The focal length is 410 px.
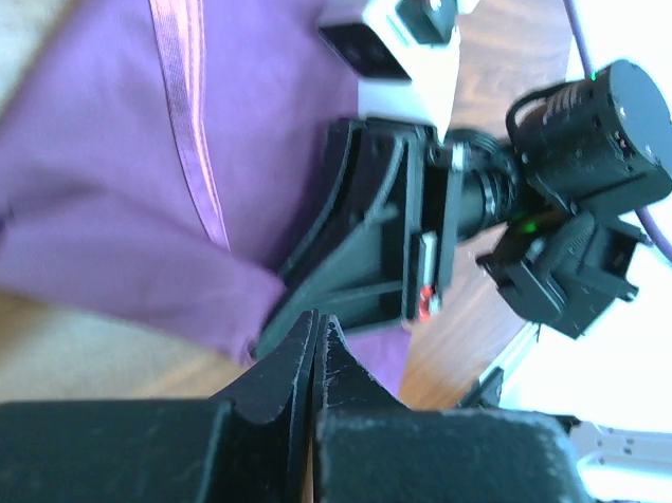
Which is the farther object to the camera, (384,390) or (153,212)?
(153,212)

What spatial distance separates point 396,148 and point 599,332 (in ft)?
2.22

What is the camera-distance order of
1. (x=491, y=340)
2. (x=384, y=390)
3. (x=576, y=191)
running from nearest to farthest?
(x=384, y=390) < (x=576, y=191) < (x=491, y=340)

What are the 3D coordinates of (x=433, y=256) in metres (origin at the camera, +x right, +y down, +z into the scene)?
(0.049, 0.002, 0.208)

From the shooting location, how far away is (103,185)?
6.20 inches

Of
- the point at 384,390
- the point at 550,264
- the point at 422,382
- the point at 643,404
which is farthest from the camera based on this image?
the point at 643,404

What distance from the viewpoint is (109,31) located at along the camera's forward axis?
149mm

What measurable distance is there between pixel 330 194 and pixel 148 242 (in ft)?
0.29

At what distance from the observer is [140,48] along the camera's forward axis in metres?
0.16

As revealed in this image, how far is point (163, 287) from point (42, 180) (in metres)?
0.06

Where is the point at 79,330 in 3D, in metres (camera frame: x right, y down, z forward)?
(-0.101, 0.031, 0.162)

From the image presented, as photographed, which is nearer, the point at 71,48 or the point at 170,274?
the point at 71,48

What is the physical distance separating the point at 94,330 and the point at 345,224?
115 millimetres

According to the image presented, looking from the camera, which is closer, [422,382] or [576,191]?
[576,191]

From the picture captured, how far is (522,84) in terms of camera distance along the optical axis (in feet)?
1.51

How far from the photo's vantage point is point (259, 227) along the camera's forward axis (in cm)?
21.9

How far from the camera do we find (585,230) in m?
0.23

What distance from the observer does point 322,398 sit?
0.08 metres

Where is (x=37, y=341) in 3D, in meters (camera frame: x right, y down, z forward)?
(-0.110, 0.033, 0.151)

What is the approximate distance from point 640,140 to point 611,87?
0.092 feet

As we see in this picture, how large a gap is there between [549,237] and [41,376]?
0.862 feet

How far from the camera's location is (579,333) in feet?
0.86

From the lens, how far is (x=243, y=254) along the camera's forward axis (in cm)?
21.5
